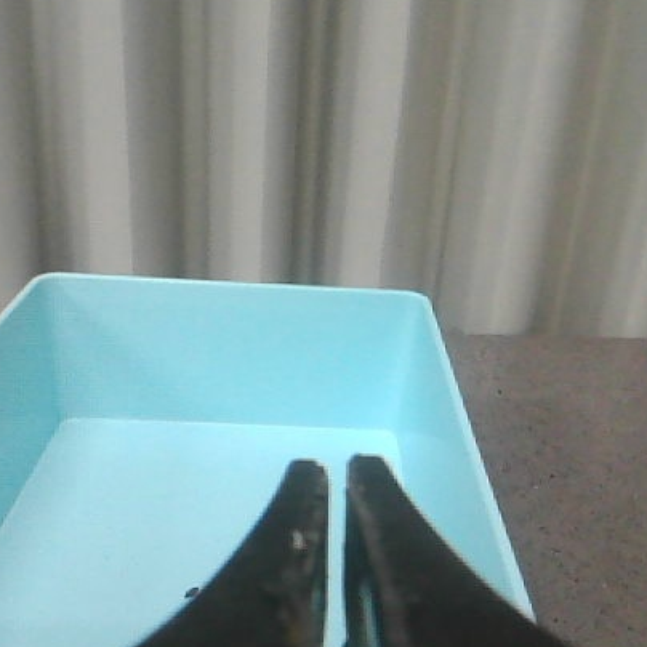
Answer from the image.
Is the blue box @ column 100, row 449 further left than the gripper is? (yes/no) yes
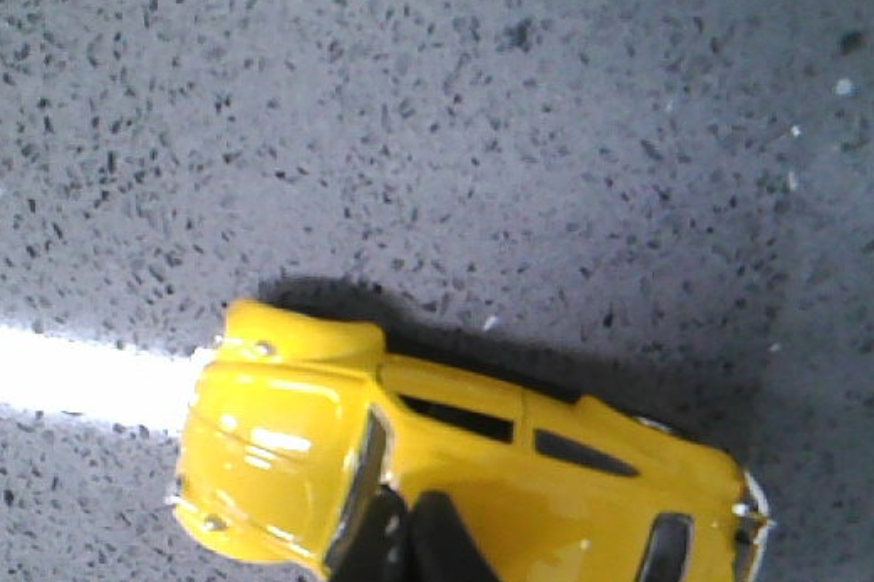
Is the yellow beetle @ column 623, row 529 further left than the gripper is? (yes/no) no
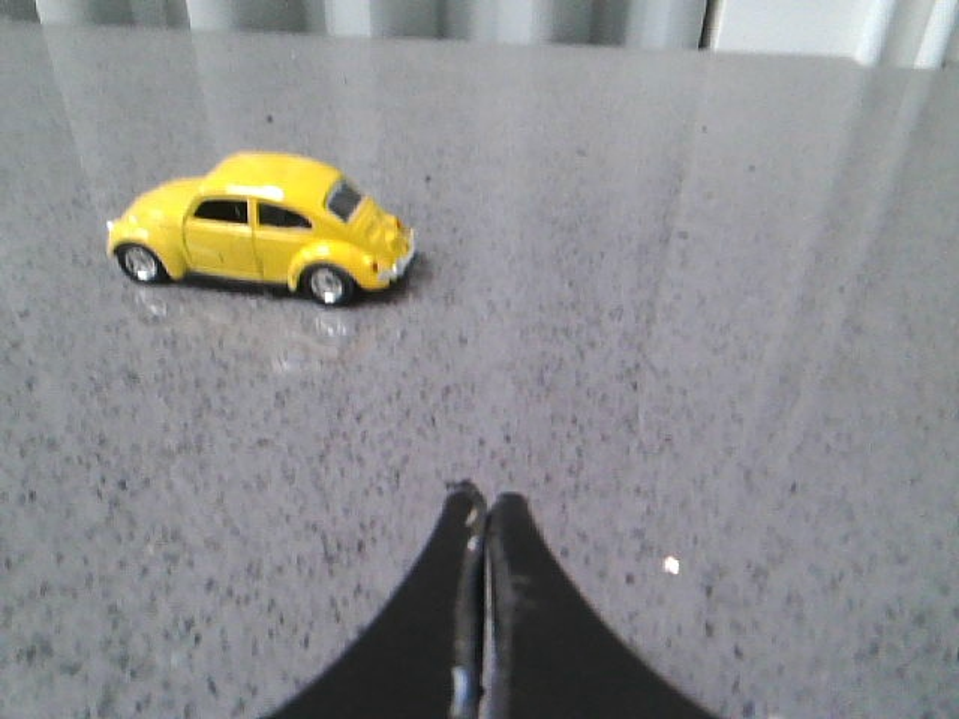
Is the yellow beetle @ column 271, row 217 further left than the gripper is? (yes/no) yes
